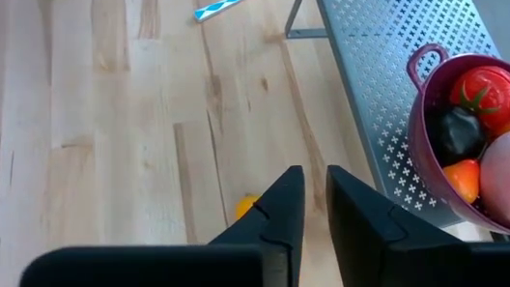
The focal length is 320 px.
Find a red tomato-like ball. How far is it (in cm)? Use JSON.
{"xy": [488, 92], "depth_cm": 25.0}
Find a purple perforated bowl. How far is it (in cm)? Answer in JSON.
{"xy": [434, 88], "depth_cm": 26.3}
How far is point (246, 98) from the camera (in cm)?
43.0
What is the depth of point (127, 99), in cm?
38.8
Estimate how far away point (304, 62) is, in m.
0.476
